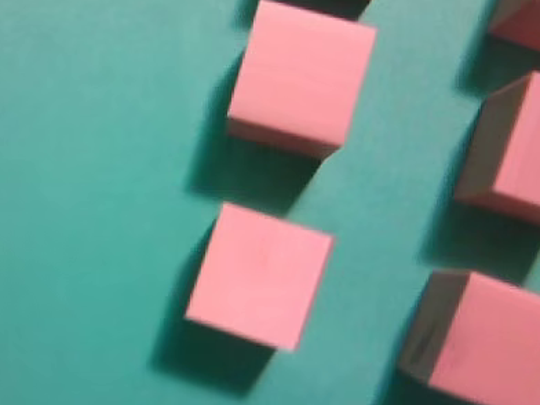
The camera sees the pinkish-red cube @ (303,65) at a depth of 0.169 m.
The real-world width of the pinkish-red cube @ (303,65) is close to 0.030 m.
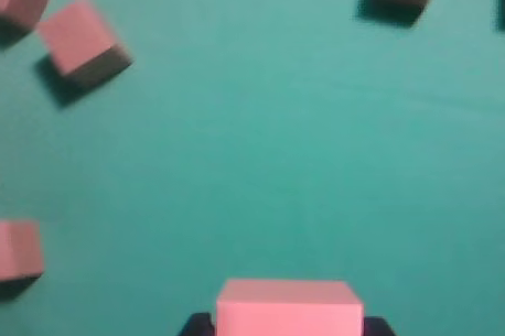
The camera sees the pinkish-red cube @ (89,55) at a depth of 0.274 m.
